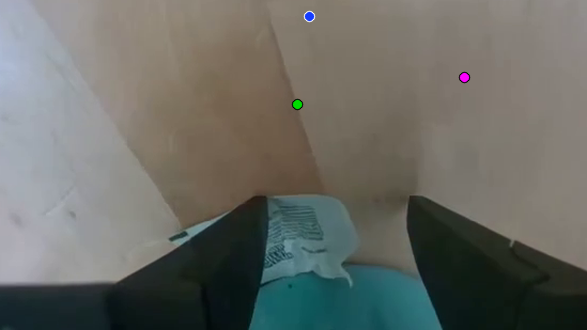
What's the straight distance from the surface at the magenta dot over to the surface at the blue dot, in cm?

I'd say 3.4 centimetres.

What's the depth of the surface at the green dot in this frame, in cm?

Around 7.4 centimetres.

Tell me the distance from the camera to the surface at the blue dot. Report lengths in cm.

About 6.3 centimetres from the camera.

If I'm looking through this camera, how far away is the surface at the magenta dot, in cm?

Its depth is about 7.0 centimetres.

